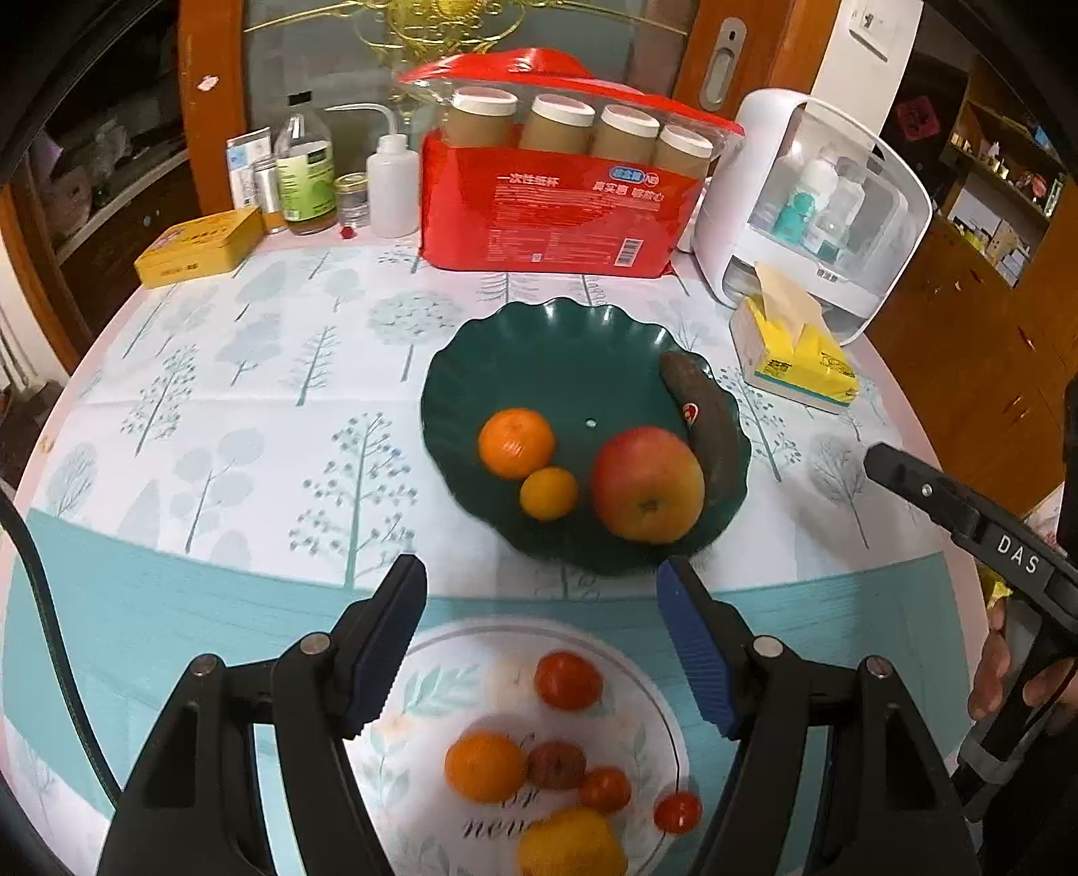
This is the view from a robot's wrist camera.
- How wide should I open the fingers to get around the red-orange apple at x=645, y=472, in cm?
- I'd say 6.6 centimeters.
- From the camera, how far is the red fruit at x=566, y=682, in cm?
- Around 18.5 centimeters.
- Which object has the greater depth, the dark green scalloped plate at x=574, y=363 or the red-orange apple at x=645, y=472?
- The dark green scalloped plate, by depth.
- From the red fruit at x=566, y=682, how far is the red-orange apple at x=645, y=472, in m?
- Somewhere around 0.119 meters.
